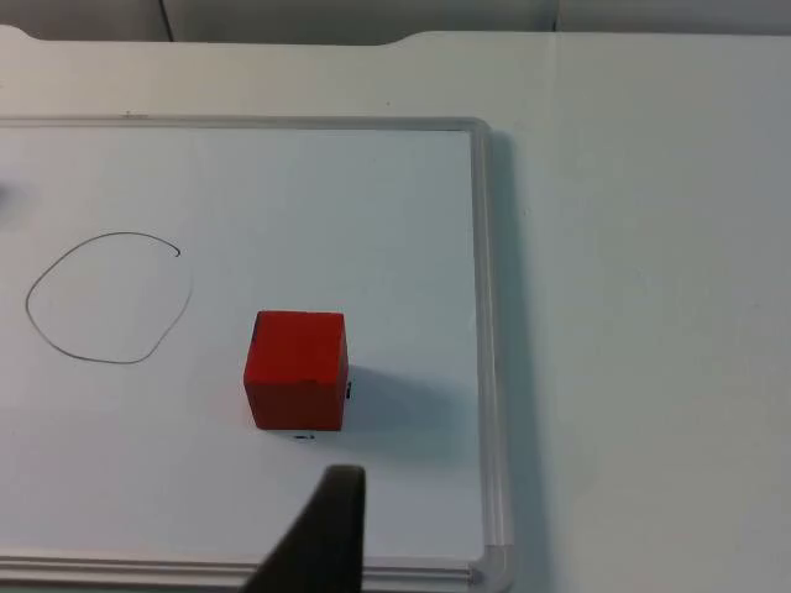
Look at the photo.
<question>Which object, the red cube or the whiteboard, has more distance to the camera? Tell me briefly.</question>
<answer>Comparing the whiteboard and the red cube, the more distant object is the whiteboard.</answer>
